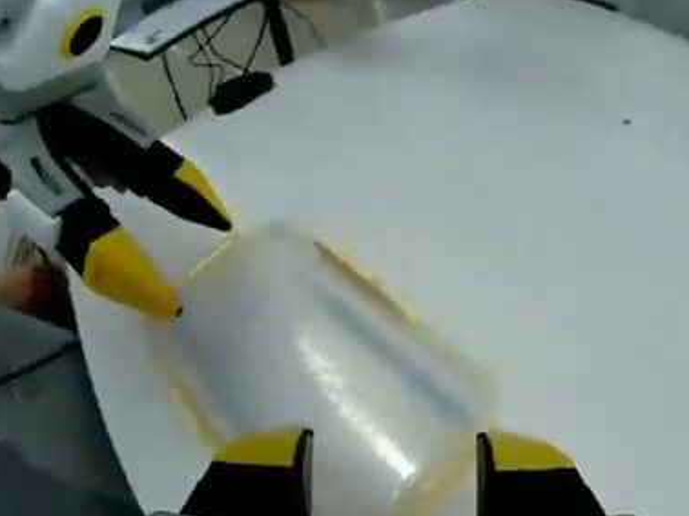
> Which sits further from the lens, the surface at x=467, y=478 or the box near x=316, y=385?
The box near x=316, y=385, I'd say.
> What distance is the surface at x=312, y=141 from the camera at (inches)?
About 16.1 inches from the camera.
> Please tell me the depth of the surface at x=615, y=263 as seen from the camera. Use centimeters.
Around 23.6 centimeters.
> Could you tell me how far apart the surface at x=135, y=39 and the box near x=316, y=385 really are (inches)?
25.8 inches or so.
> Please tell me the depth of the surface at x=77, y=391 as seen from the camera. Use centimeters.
Close to 26.4 centimeters.
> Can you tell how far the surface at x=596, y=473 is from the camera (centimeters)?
Maybe 15.6 centimeters.
